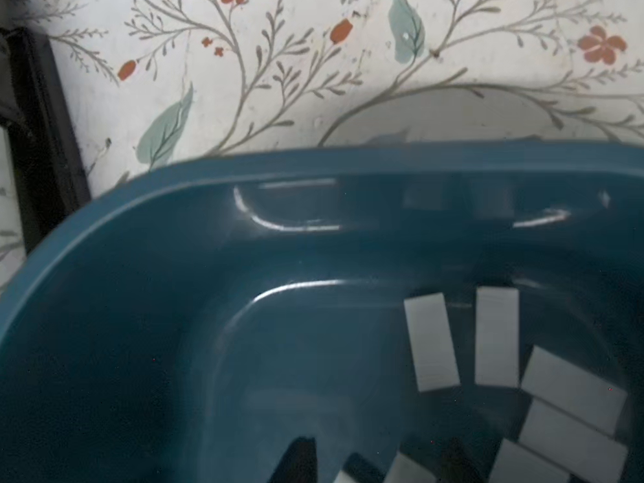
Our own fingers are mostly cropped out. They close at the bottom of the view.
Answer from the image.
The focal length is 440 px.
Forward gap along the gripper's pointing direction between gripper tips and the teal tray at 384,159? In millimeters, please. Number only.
15
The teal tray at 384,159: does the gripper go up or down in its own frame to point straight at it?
up
